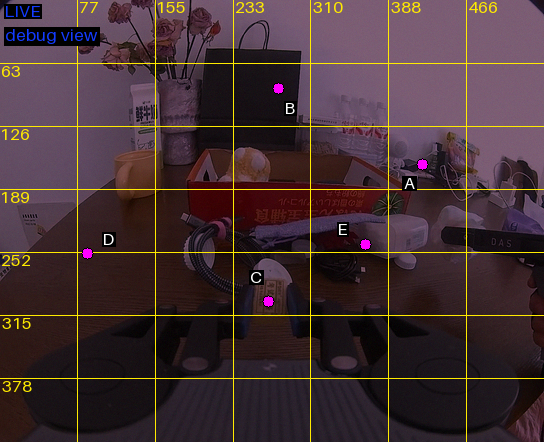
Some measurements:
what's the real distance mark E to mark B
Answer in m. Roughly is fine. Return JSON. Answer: {"result_m": 0.49}
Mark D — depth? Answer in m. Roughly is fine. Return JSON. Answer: {"result_m": 0.27}
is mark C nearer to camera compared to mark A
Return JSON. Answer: {"result": true}
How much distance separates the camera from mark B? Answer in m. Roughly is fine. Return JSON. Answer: {"result_m": 0.59}
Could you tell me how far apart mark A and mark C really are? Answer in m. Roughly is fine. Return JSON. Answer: {"result_m": 0.93}
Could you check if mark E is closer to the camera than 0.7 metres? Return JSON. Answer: {"result": true}
